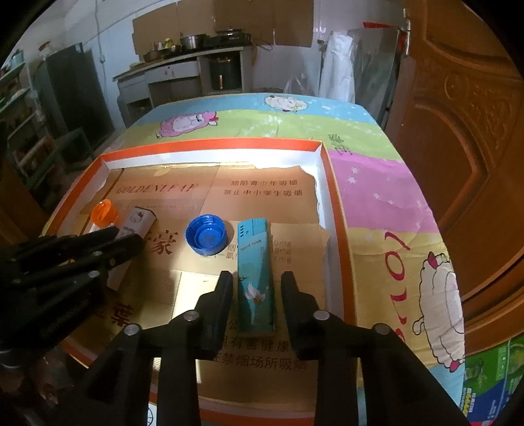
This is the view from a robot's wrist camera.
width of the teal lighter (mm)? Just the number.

22

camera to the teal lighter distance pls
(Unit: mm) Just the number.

121

